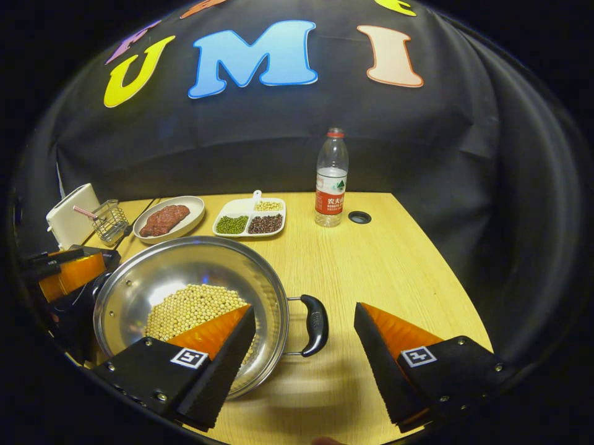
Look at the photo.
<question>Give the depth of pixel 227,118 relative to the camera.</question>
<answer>0.438 m</answer>
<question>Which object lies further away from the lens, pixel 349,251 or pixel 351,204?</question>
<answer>pixel 351,204</answer>
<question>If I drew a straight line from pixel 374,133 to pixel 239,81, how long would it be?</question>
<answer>0.389 m</answer>
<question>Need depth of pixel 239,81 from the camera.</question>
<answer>0.377 m</answer>
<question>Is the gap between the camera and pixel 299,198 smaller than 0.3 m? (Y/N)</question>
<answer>N</answer>
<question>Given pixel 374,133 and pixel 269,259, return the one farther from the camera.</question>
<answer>pixel 374,133</answer>
